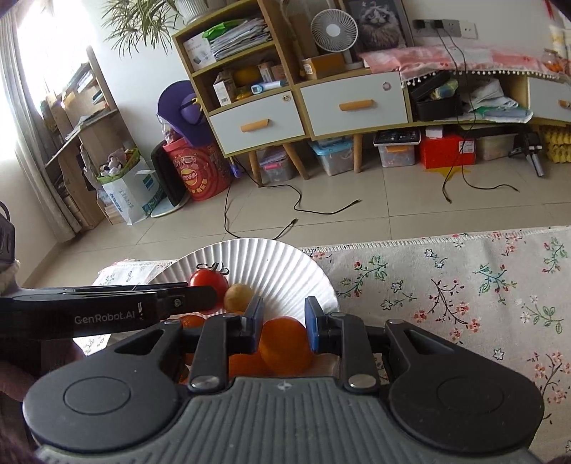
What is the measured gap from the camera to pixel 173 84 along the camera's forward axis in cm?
98.9

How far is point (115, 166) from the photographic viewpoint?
4.036 feet

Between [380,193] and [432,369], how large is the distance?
900 mm

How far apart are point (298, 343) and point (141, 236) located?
53.87 inches

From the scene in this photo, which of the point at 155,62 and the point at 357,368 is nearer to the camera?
the point at 357,368

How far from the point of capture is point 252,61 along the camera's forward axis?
0.944 metres

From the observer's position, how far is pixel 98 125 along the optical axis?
1.251 meters

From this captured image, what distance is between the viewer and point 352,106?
815 mm

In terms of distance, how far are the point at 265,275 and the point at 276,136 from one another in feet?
2.861

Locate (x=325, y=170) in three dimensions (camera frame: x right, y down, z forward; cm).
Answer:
(17.6, -30.1, 107.2)

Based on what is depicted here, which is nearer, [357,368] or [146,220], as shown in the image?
[357,368]

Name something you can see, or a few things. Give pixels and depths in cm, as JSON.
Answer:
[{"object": "flowered tablecloth", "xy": [464, 285], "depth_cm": 17.6}, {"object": "brown fruit", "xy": [238, 297], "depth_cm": 19.2}, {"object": "tomato", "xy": [209, 281], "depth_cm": 20.1}, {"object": "plate", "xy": [281, 264], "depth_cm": 21.0}, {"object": "orange", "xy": [285, 344], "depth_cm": 13.5}]

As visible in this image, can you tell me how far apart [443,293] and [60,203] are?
235.3 centimetres

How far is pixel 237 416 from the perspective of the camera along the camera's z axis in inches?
1.77

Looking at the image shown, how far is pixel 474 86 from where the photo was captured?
2.157 feet

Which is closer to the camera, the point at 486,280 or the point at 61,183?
the point at 486,280

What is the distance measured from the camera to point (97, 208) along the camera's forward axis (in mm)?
1767

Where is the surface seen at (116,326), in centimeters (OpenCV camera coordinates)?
(-8.1, 4.1, 10.6)
